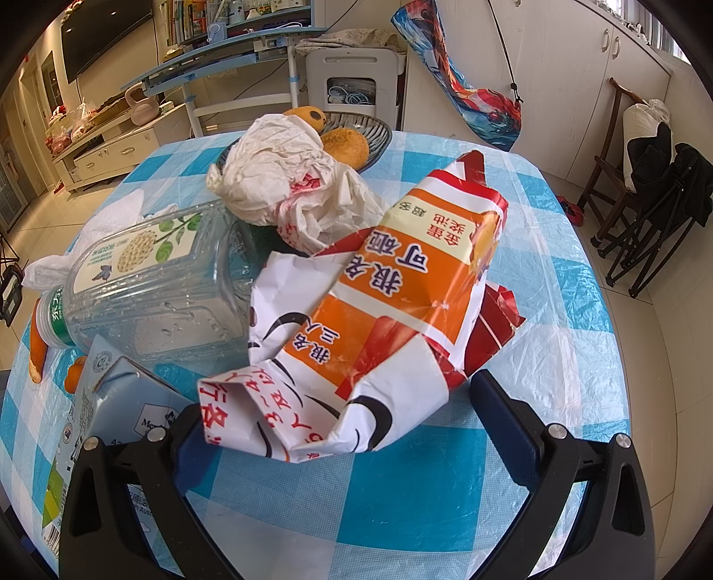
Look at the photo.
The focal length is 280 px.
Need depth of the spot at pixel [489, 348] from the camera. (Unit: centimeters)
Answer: Approximately 9.4 cm.
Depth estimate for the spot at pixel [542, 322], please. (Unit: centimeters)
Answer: Estimated at 12.0 cm.
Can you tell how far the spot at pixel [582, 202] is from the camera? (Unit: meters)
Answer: It's about 0.840 m away.
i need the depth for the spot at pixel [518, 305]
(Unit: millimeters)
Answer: The depth is 127 mm.
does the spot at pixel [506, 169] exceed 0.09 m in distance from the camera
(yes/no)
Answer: yes
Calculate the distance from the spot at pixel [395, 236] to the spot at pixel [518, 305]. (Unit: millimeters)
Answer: Straight line: 89 mm.
